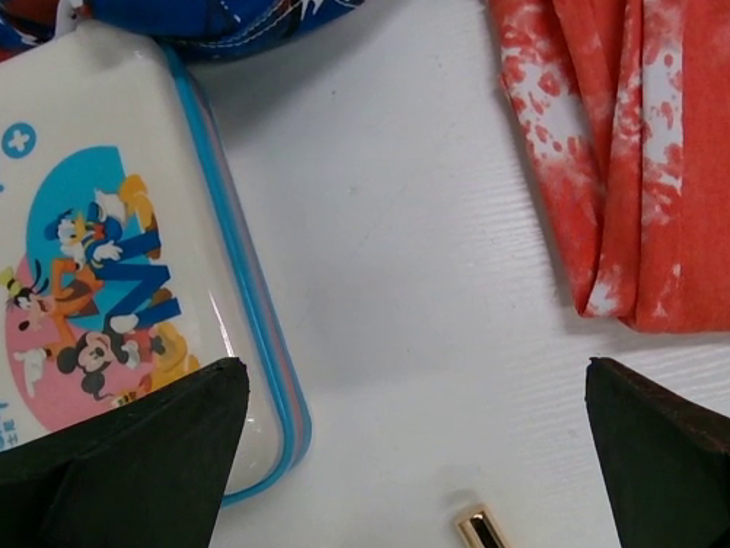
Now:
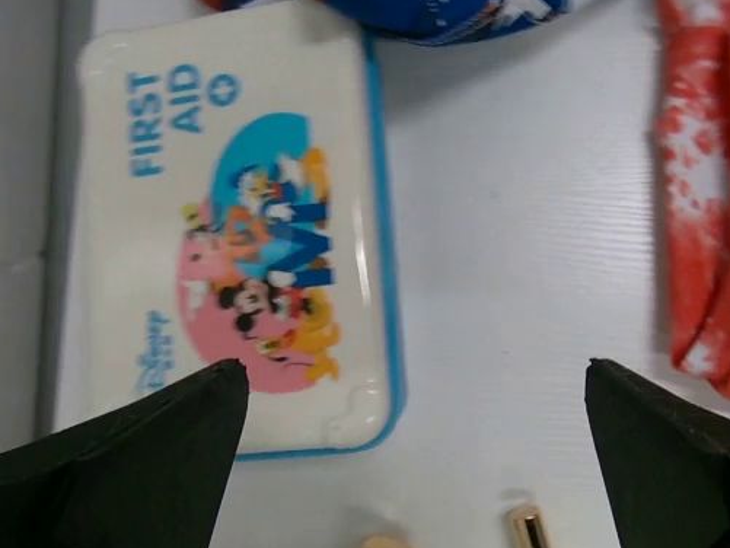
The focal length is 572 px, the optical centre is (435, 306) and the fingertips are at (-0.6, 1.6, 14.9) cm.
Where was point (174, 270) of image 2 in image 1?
[2, 346]
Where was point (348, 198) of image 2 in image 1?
[180, 220]
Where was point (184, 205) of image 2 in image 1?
[0, 272]
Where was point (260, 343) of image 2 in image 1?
[115, 399]
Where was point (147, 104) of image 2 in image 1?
out of view
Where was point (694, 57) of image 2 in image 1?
[516, 5]
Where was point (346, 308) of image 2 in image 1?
[199, 336]
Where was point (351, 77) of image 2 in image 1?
[155, 94]
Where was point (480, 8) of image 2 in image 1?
out of view
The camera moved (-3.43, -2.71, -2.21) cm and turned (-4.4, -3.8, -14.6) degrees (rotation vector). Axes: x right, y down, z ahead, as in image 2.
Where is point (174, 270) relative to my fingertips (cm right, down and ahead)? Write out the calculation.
Same point in image 1: (2, 346)
Lens distortion: small
With the camera's turn undone = (2, 346) rotated by (4.4, 3.8, 14.6) degrees = (66, 200)
Disparity in x = 66 − 174 = -108 px
Pixels from centre = 66 − 435 = -369 px
Depth = (focal length × move right − pixels from centre × move ahead) / disparity = (572 × (-3.43) − (-369) × (-2.21)) / (-108) = (-1961.96 − 815.49) / (-108) = -2777.45 / (-108) = 25.7 cm
Right of the camera = (x − centre x) × depth / focal length = (174 − 435) × 25.7 / 572 = -11.7 cm
Down from the camera = (y − centre y) × depth / focal length = (270 − 306) × 25.7 / 572 = -1.6 cm
From the fingertips = (right, down, depth) − fingertips = (-11.7, -1.6, 25.7) − (-0.6, 1.6, 14.9) = (-11.1, -3.2, 10.8) cm
If I closed now, would that point be between the fingertips? no
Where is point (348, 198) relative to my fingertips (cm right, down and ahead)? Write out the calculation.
Same point in image 1: (180, 220)
Lens distortion: small
With the camera's turn undone = (180, 220) rotated by (4.4, 3.8, 14.6) degrees = (255, 121)
Disparity in x = 255 − 348 = -93 px
Pixels from centre = 255 − 435 = -180 px
Depth = (focal length × move right − pixels from centre × move ahead) / disparity = (572 × (-3.43) − (-180) × (-2.21)) / (-93) = (-1961.96 − 397.8) / (-93) = -2359.76 / (-93) = 25.4 cm
Right of the camera = (x − centre x) × depth / focal length = (348 − 435) × 25.4 / 572 = -3.9 cm
Down from the camera = (y − centre y) × depth / focal length = (198 − 306) × 25.4 / 572 = -4.8 cm
From the fingertips = (right, down, depth) − fingertips = (-3.9, -4.8, 25.4) − (-0.6, 1.6, 14.9) = (-3.3, -6.4, 10.5) cm
If I closed now, would that point be between the fingertips? no
